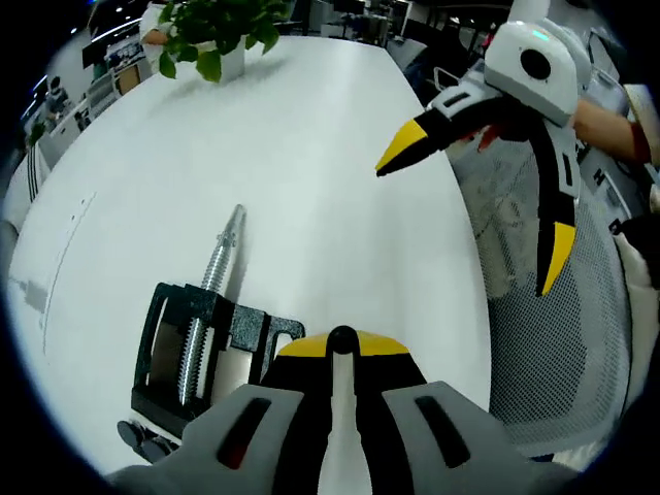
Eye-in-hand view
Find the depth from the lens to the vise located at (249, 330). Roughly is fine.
12 cm or so.

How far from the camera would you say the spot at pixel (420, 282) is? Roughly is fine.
Estimated at 19 cm.

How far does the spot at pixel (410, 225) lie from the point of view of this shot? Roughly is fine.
Close to 22 cm.

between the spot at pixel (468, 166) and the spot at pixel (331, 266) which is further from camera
The spot at pixel (468, 166) sits farther back.

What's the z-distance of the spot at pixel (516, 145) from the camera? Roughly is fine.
21 cm.

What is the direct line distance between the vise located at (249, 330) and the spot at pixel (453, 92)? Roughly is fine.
Straight line: 23 cm.

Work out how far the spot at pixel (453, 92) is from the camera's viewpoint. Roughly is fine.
About 13 cm from the camera.

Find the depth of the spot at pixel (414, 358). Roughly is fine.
15 cm from the camera.

